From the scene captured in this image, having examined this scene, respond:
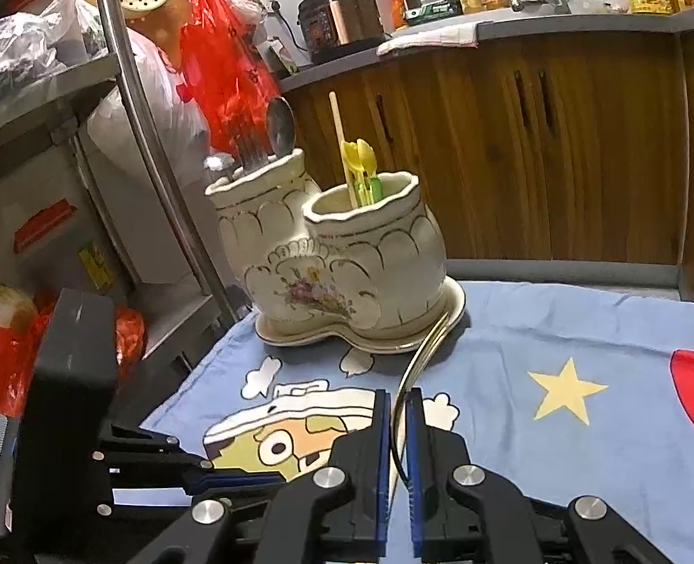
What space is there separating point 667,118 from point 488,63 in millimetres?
479

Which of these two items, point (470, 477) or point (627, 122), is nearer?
point (470, 477)

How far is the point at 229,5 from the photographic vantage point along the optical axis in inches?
33.20

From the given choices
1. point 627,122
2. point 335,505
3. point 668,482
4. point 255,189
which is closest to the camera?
point 335,505

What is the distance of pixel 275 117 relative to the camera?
0.283m

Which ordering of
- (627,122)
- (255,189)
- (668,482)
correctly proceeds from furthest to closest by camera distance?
1. (627,122)
2. (255,189)
3. (668,482)

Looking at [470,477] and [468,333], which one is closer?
[470,477]

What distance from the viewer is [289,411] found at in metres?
0.267

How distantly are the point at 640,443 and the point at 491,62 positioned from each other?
952 millimetres

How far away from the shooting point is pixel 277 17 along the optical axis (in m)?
1.136

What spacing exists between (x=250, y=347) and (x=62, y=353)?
26.8 cm

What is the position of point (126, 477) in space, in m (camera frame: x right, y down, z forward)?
(-0.121, 0.099, 0.162)

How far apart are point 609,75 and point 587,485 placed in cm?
94.4

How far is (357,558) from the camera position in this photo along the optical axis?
6.2 centimetres

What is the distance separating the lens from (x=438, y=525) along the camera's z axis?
0.062 m

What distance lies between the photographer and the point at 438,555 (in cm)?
5.9

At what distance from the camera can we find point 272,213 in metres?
0.264

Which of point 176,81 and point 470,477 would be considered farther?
point 176,81

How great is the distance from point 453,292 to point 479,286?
43 mm

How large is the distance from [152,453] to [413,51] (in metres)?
1.032

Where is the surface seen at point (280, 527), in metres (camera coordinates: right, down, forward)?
(-0.014, 0.044, 0.060)

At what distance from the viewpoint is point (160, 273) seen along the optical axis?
88.5 cm

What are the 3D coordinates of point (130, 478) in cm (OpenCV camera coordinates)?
(-12.0, 10.0, 16.4)
